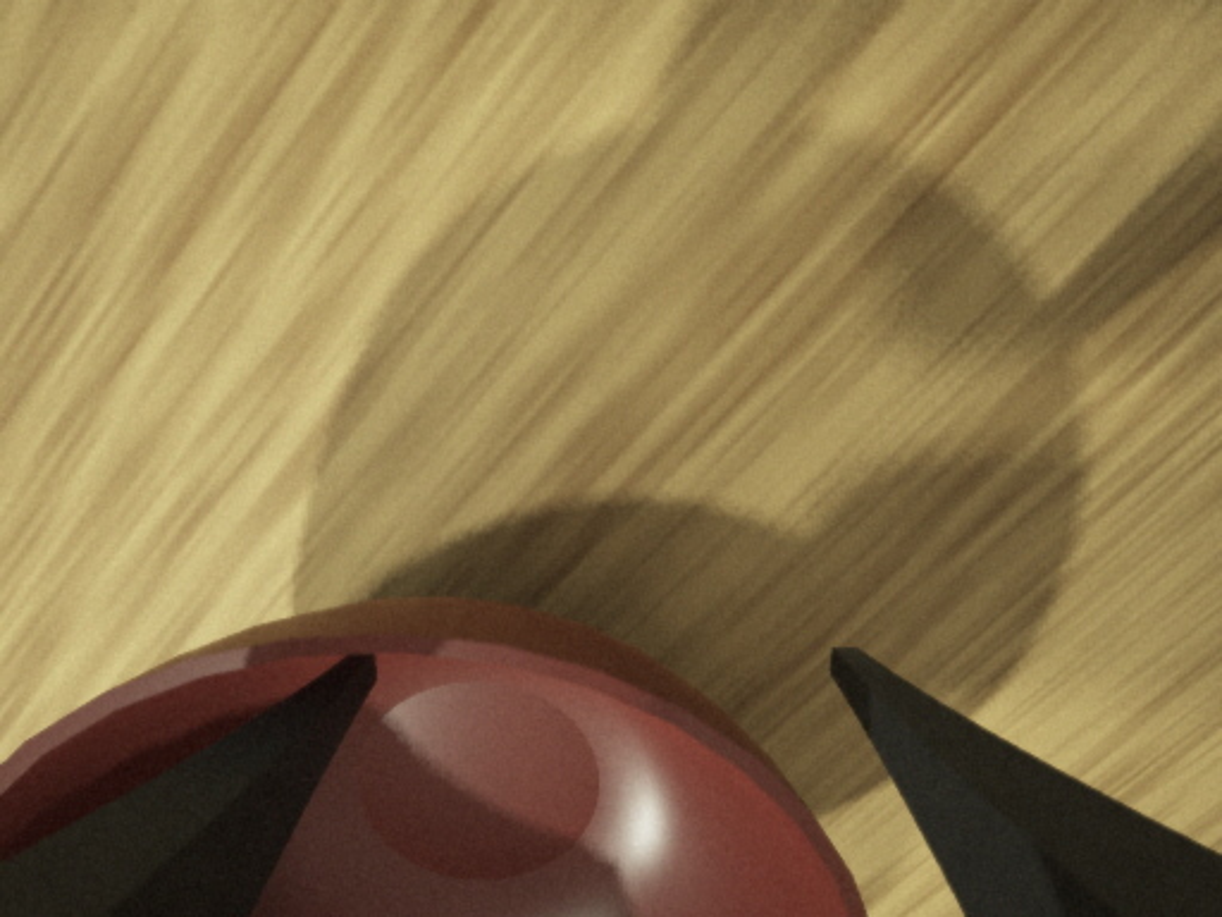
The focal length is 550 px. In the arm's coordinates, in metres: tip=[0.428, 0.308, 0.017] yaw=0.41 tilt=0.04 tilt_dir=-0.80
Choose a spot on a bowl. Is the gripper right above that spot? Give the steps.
Bowl: at (466, 772)
Spot straight below the gripper: (604, 650)
Gap right in the picture ≈ -0.037 m
Gap up in the picture ≈ -0.054 m
Picture right, in the arm's axes = (cos(yaw), sin(yaw)) = (cos(0.41), sin(0.41)) = (0.917, 0.399)
Picture up, in the arm's axes = (-sin(yaw), cos(yaw)) = (-0.399, 0.917)
Move = gap right × picture right + gap up × picture up = -0.037 × (0.917, 0.399) + (-0.054) × (-0.399, 0.917) = (-0.012, -0.064) m
Target = tip + move = (0.428, 0.308) + (-0.012, -0.064) = (0.416, 0.244) m
Length of the move = √((-0.012)² + (-0.064)²) = 0.065 m
Lined up (within 0.02 m)? 0.065 ≥ 0.02, so no
